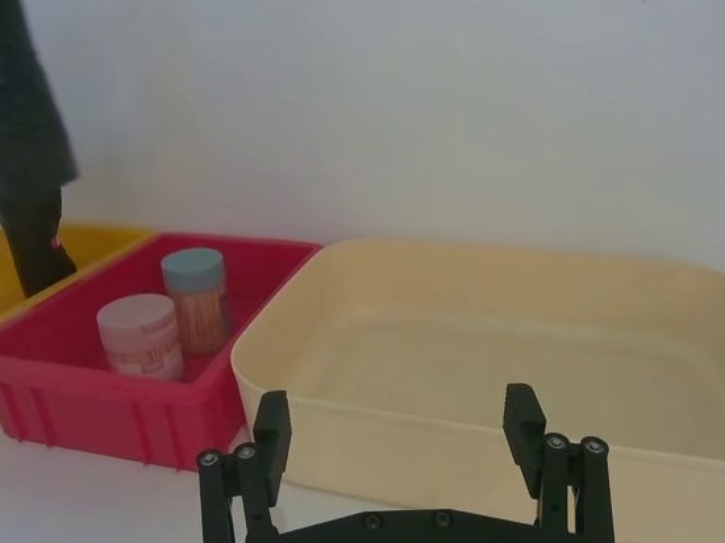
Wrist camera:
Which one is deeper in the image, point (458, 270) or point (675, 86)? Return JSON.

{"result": "point (458, 270)"}

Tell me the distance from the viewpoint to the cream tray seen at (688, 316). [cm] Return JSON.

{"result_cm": 42.0}

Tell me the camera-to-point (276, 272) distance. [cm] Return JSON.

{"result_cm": 50.9}

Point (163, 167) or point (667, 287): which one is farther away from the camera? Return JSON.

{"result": "point (163, 167)"}

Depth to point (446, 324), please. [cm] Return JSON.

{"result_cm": 48.0}

